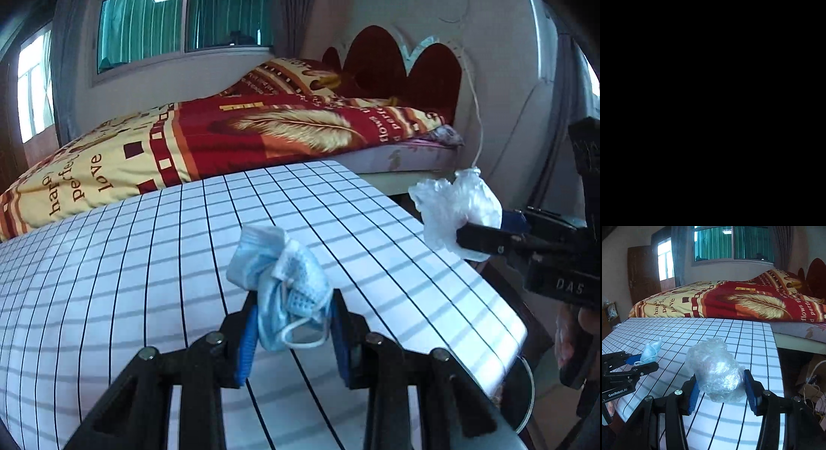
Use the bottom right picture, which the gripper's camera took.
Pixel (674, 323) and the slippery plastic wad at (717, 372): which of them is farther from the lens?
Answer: pixel (674, 323)
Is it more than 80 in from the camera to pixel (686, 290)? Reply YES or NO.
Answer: NO.
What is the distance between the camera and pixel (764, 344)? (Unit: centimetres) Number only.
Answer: 31.8
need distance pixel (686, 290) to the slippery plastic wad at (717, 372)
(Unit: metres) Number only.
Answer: 0.938
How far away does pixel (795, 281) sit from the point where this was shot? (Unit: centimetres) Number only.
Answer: 83.1
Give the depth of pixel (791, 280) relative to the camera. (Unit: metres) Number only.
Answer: 0.854
